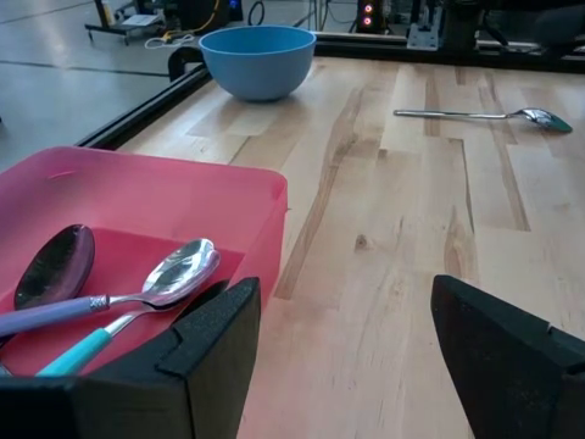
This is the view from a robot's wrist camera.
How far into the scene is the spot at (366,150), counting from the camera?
Roughly 0.414 m

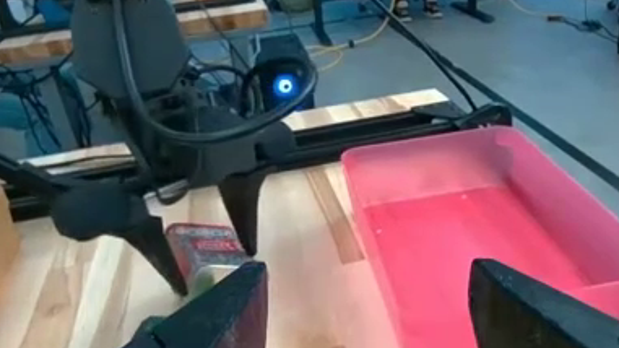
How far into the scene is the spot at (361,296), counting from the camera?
Roughly 0.464 m

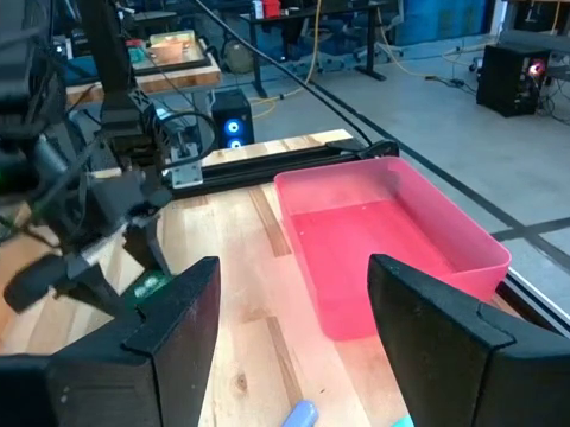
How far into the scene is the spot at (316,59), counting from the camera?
Roughly 4.137 m

